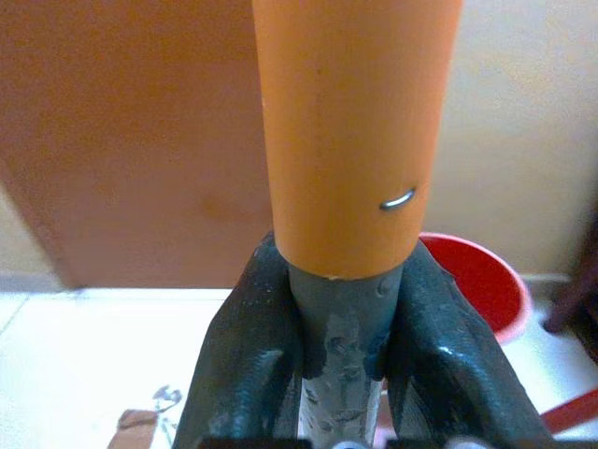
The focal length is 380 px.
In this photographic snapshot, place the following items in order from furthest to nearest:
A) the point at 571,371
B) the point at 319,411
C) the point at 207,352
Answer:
the point at 571,371
the point at 319,411
the point at 207,352

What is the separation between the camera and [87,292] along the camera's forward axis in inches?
39.75

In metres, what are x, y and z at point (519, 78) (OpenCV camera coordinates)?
(0.382, -0.259, 0.670)

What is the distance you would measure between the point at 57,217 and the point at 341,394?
40.39 inches

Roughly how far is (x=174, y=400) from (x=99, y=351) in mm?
239

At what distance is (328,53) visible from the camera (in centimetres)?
5.6

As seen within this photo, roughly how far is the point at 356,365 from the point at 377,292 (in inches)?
0.72

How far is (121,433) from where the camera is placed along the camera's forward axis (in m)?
0.743

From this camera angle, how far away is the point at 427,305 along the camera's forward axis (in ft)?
0.207

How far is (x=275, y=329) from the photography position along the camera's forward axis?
0.203 ft

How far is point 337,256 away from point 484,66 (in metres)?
0.729

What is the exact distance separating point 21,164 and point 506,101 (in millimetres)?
1007

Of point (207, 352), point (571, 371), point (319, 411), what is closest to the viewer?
point (207, 352)

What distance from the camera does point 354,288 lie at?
6.1cm

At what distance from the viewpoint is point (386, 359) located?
75 millimetres

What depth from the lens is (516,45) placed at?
63.3 centimetres

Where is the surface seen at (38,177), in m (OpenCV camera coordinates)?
(-0.592, -0.106, 0.848)

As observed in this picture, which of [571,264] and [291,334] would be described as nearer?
[291,334]

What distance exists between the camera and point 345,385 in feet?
0.252

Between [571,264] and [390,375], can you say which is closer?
[390,375]

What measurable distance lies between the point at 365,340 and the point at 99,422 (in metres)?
0.900

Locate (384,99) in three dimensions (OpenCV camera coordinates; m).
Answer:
(0.012, -0.019, 0.058)

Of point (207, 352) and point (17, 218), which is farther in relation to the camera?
point (17, 218)
